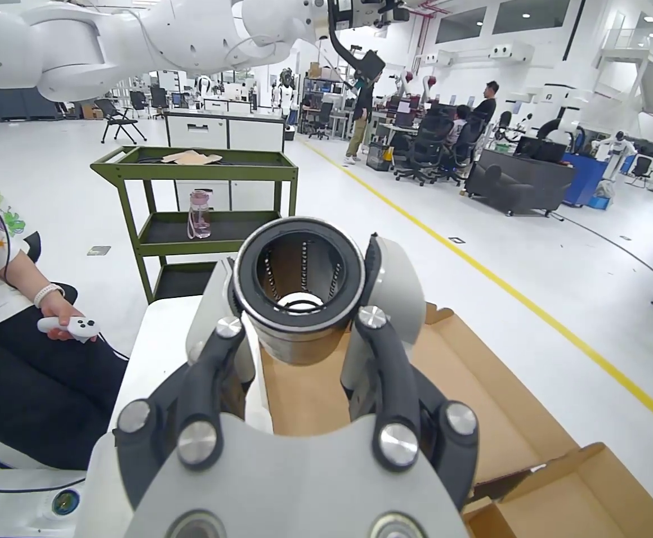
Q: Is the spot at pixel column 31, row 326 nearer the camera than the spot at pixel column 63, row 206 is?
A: yes
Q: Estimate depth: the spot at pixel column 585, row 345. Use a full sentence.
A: Looking through the camera, the spot at pixel column 585, row 345 is about 150 cm away.
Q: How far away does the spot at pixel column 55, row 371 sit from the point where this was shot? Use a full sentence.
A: The photo places the spot at pixel column 55, row 371 at a depth of 54 cm.
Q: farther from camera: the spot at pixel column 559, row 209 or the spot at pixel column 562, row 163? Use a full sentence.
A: Of the spot at pixel column 559, row 209 and the spot at pixel column 562, row 163, the more distant from the viewpoint is the spot at pixel column 559, row 209.
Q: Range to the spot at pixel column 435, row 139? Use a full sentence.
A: The distance between the lens and the spot at pixel column 435, row 139 is 383 cm.
